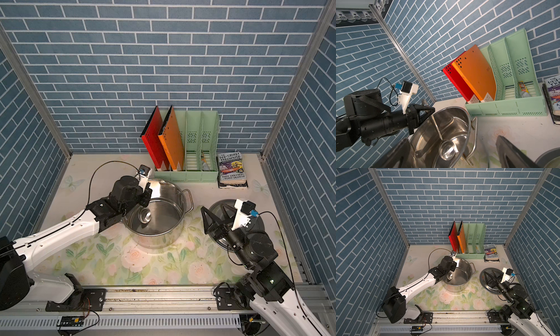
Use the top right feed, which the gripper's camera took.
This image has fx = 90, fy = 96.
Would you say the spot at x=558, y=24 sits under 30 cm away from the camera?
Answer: no
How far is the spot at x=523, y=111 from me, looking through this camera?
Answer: Roughly 38.4 cm from the viewpoint.
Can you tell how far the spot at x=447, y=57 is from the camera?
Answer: 74.1 cm.
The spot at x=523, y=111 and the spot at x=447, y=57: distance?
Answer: Roughly 56.4 cm in a straight line.
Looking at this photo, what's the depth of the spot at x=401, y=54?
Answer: The spot at x=401, y=54 sits about 91.8 cm away.
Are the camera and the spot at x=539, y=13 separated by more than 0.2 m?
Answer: yes
